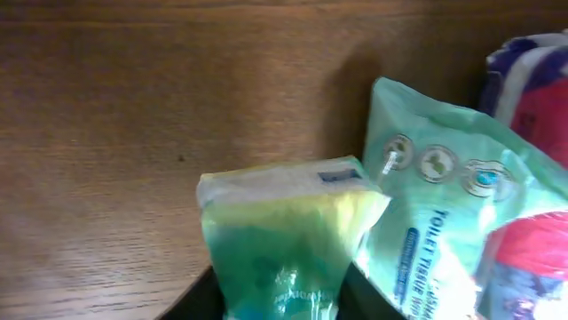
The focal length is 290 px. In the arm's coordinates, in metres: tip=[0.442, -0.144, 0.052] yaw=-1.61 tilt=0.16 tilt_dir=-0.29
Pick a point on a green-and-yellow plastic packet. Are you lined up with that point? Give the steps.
Green-and-yellow plastic packet: pixel (284, 232)
Going straight down, the gripper lands at: (281, 262)
Gap right in the picture ≈ 0.000 m
Gap up in the picture ≈ 0.025 m
Picture right, in the arm's axes = (cos(yaw), sin(yaw)) = (cos(-1.61), sin(-1.61)) = (-0.039, -0.999)
Picture up, in the arm's axes = (-sin(yaw), cos(yaw)) = (0.999, -0.039)
Move = gap right · picture right + gap up · picture up = 0.000 · (-0.039, -0.999) + 0.025 · (0.999, -0.039) = (0.025, -0.001) m
New position = tip + move = (0.442, -0.144) + (0.025, -0.001) = (0.467, -0.145) m
Length of the move = √(0.025² + (-0.001)²) = 0.025 m
Lined up (within 0.02 m)? 0.025 ≥ 0.02, so no
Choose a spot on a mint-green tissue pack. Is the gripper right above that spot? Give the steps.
Mint-green tissue pack: pixel (444, 221)
Going straight down, the gripper lands at: (281, 262)
Gap right in the picture ≈ 0.060 m
Gap up in the picture ≈ 0.008 m
Picture right, in the arm's axes = (cos(yaw), sin(yaw)) = (cos(-1.61), sin(-1.61)) = (-0.039, -0.999)
Picture up, in the arm's axes = (-sin(yaw), cos(yaw)) = (0.999, -0.039)
Move = gap right · picture right + gap up · picture up = 0.060 · (-0.039, -0.999) + 0.008 · (0.999, -0.039) = (0.006, -0.060) m
New position = tip + move = (0.442, -0.144) + (0.006, -0.060) = (0.448, -0.204) m
Length of the move = √(0.006² + (-0.060)²) = 0.060 m
Lined up (within 0.02 m)? 0.060 ≥ 0.02, so no
